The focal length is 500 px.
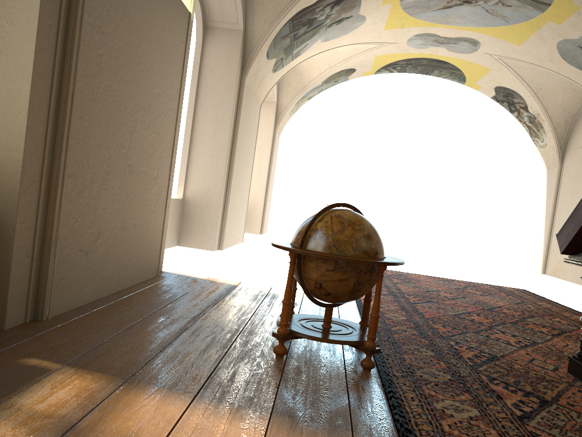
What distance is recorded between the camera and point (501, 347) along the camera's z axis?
19.4 ft

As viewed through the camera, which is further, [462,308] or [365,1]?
[365,1]

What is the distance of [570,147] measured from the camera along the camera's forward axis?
743 inches

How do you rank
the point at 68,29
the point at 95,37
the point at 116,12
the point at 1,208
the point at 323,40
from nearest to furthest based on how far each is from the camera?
the point at 1,208
the point at 68,29
the point at 95,37
the point at 116,12
the point at 323,40

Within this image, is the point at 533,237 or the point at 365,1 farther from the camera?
the point at 533,237

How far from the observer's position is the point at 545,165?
2060cm

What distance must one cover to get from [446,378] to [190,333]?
240 centimetres

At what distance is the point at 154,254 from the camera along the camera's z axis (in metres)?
7.46

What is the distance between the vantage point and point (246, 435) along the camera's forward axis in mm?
2929

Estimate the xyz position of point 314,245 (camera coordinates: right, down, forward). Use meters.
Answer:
(0.21, 0.15, 4.47)

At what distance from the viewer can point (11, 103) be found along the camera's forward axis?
411 cm

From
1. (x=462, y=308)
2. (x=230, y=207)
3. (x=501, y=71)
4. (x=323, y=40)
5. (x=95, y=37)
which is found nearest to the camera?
(x=95, y=37)

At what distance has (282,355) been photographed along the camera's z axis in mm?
4466

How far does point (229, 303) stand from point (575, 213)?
405cm

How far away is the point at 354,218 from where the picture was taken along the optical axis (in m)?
4.58

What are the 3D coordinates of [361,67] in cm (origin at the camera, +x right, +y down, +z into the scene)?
(276, -632, 1979)

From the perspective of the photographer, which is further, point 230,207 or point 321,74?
point 321,74

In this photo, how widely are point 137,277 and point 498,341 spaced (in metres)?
4.76

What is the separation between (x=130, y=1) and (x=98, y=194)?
212 cm

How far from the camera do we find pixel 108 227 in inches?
225

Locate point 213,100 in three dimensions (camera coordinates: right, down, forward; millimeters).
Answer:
(-1819, -3023, 11902)

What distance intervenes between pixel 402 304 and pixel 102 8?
579 cm

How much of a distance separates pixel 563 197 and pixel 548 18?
776 cm
